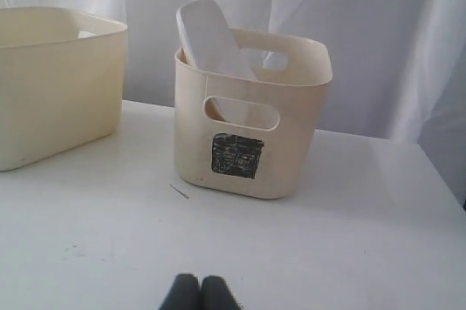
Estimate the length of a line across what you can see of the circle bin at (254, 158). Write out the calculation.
Actual size ≈ 16.1 cm
Edges: (175, 103), (316, 122)
Apparent size = sqrt((316 - 175)^2 + (122 - 103)^2) = 142 px
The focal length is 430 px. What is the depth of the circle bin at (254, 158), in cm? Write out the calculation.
Depth = focal length * actual size / apparent size = 430 * 16.1 / 142 = 48.8 cm
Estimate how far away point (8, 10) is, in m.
0.616
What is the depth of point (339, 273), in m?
0.431
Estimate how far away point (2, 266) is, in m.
0.394
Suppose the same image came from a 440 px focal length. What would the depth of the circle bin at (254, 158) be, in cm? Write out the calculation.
Depth = focal length * actual size / apparent size = 440 * 16.1 / 142 = 49.9 cm
